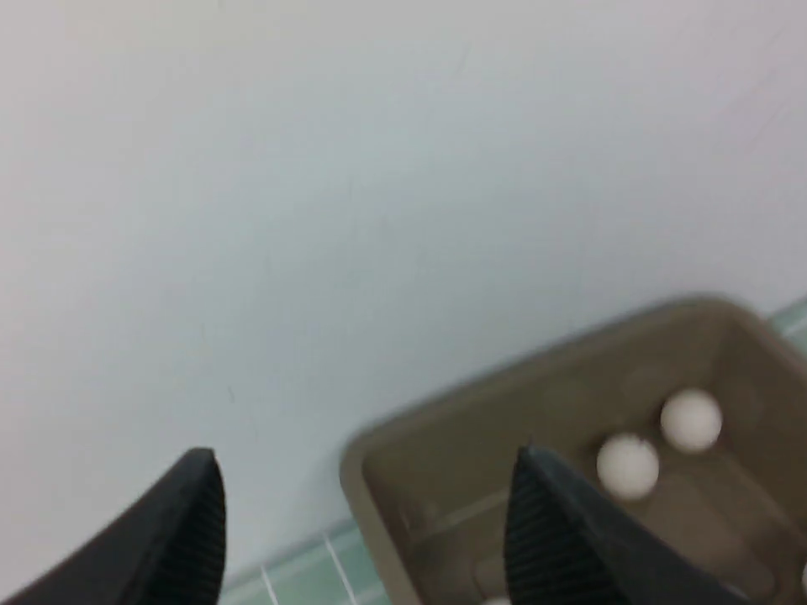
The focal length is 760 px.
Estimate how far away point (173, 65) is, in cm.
29.9
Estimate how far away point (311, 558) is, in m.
0.569
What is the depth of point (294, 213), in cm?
36.5
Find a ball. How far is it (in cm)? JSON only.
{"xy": [629, 467], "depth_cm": 56.4}
